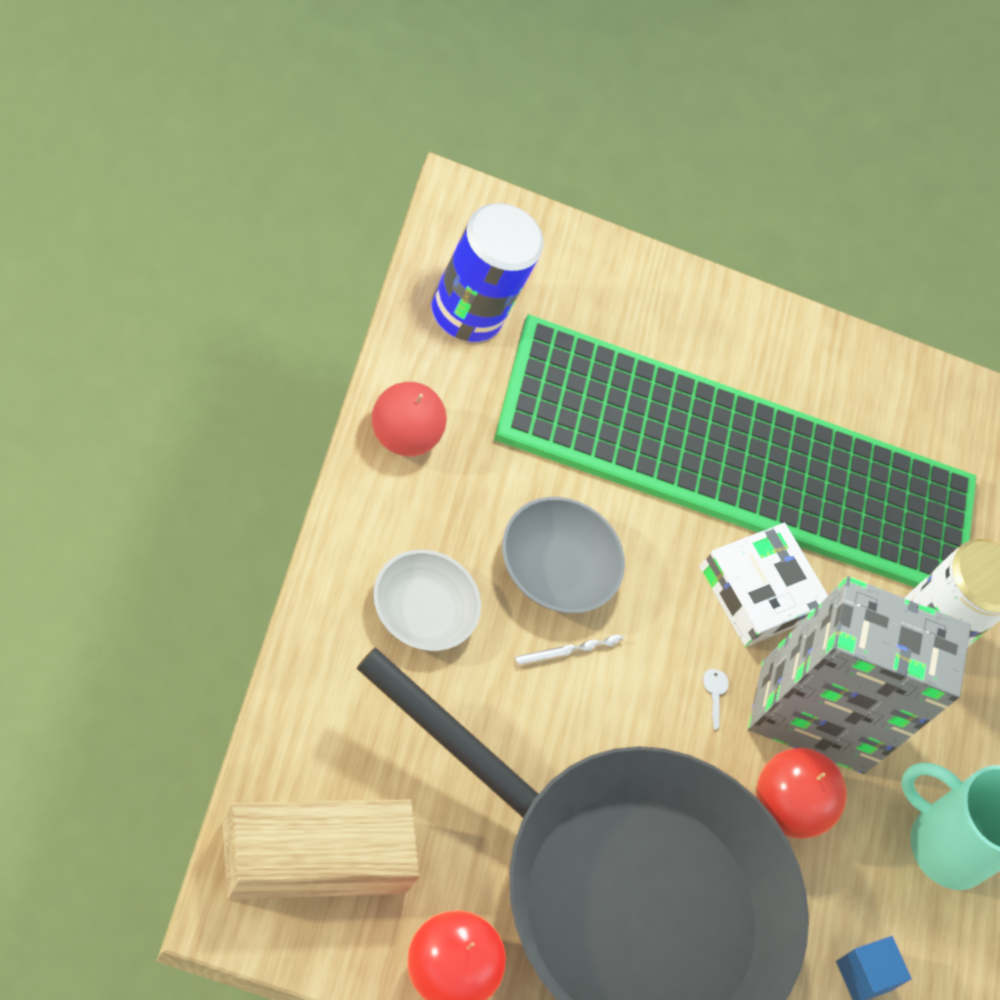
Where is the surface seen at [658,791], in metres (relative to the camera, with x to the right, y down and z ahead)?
(0.125, 0.230, 1.661)

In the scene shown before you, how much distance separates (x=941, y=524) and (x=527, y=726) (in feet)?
1.453

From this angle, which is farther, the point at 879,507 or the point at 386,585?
the point at 879,507

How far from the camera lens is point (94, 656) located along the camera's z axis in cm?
229.2

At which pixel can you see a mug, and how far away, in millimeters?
(952, 828), 1658 millimeters

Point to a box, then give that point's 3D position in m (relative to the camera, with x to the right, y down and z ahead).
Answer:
(763, 584), at (0.220, 0.070, 1.757)

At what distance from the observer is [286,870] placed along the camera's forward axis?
1510 millimetres

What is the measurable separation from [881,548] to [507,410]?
348 mm

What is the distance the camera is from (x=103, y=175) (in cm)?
258.5

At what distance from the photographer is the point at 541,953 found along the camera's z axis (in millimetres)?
1579

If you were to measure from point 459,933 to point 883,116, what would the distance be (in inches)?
72.23

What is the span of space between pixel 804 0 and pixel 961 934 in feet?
5.775

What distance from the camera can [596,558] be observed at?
1748mm

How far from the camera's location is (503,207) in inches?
68.72

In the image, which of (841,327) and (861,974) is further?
(841,327)

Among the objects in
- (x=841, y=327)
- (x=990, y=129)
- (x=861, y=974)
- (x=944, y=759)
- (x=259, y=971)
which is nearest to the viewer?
(x=259, y=971)

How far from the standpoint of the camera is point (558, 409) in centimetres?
180.0

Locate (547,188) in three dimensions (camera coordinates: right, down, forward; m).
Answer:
(0.063, -0.411, 2.778)

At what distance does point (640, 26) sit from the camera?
296.2cm
